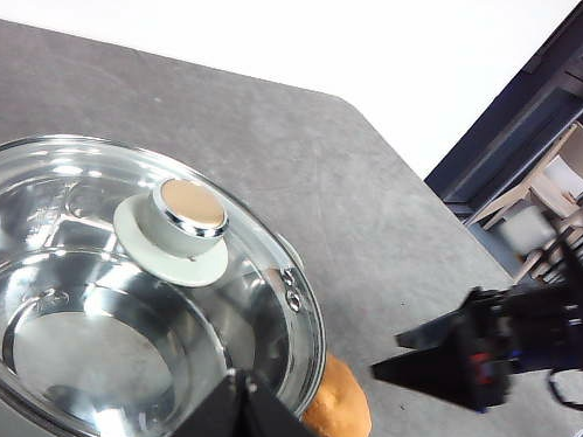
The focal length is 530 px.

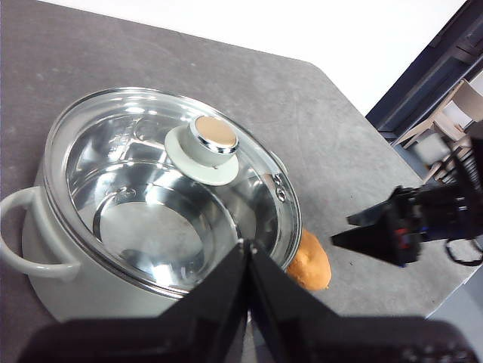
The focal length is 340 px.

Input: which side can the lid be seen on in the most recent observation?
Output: left
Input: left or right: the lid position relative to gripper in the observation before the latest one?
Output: left
